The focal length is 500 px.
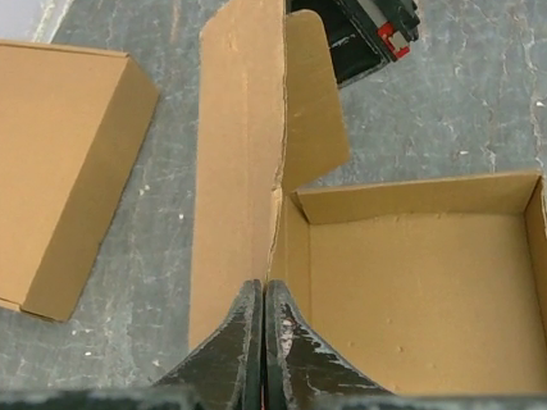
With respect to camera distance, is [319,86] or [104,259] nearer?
[319,86]

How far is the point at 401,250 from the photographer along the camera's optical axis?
415 millimetres

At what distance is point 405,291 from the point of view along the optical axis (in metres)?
0.402

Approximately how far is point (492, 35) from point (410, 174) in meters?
0.163

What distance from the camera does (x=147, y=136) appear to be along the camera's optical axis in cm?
52.6

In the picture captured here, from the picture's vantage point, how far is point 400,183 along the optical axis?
38.5 centimetres

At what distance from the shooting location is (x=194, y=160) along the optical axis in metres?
0.501

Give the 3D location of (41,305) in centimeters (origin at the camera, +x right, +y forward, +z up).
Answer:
(-20.3, 43.1, -8.8)

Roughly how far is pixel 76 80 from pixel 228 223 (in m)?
0.391

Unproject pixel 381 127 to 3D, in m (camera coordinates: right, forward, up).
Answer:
(0.100, 0.468, 0.072)

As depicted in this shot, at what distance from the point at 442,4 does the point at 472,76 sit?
90 millimetres

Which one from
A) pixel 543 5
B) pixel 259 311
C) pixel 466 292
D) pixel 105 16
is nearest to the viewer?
pixel 259 311

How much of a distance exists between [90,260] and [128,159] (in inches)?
4.24

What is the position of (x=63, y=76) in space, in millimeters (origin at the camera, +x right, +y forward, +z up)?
(-209, 498, 128)

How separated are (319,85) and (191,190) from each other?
0.237 meters

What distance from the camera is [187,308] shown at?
442 millimetres

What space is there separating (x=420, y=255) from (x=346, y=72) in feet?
0.606

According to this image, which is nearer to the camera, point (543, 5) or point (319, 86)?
point (319, 86)

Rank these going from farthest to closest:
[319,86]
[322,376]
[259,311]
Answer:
1. [319,86]
2. [259,311]
3. [322,376]

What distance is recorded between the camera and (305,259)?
42.6cm

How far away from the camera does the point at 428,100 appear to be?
0.468 m

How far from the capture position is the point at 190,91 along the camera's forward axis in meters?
0.537

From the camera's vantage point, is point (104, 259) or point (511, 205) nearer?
point (511, 205)
